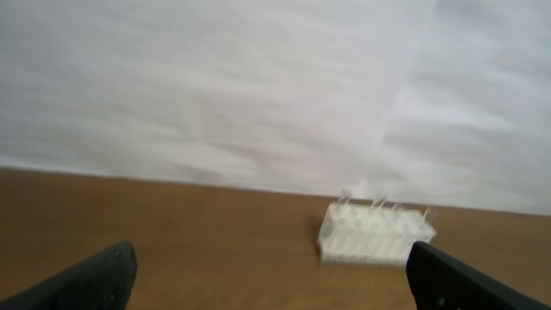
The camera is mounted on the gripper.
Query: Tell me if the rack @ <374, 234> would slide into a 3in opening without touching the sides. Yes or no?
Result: no
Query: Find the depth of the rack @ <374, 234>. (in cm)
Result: 46.6
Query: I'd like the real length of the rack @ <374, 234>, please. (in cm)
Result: 19.5
